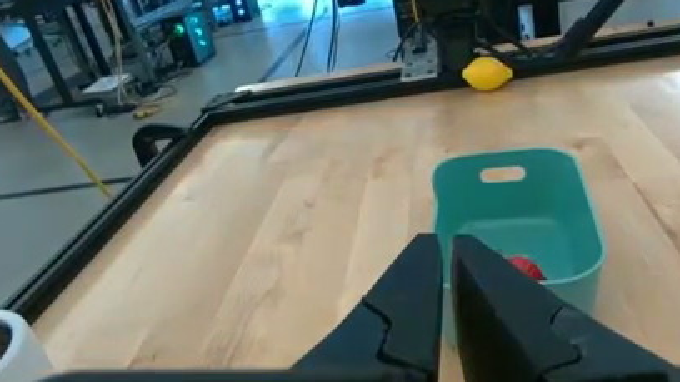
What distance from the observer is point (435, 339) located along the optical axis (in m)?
0.07

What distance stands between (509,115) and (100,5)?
13.834ft

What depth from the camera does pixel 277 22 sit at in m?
5.15

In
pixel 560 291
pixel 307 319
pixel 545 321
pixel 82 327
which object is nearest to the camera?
pixel 545 321

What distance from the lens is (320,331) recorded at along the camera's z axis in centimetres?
36.8

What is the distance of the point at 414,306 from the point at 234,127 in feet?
2.40

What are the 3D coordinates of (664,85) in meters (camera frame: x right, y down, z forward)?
(0.375, -0.121, 0.580)

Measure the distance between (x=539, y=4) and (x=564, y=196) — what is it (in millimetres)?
777

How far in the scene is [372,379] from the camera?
36 mm

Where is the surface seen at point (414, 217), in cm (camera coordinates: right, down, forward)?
(6.5, 2.3, 46.4)

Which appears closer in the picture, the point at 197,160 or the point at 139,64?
the point at 197,160

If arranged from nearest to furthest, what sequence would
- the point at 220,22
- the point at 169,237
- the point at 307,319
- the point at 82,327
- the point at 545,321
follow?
the point at 545,321
the point at 307,319
the point at 82,327
the point at 169,237
the point at 220,22

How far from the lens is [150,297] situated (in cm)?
45.1

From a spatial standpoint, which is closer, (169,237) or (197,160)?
(169,237)

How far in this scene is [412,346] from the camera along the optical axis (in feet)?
0.21

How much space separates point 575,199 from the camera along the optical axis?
1.195 feet

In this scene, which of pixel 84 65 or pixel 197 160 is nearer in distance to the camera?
pixel 197 160

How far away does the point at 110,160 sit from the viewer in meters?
3.44

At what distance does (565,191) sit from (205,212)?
13.86 inches

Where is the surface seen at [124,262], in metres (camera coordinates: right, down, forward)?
(-0.193, 0.064, 0.512)

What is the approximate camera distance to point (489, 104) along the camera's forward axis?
64.9 centimetres

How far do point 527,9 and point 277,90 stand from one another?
0.56 meters
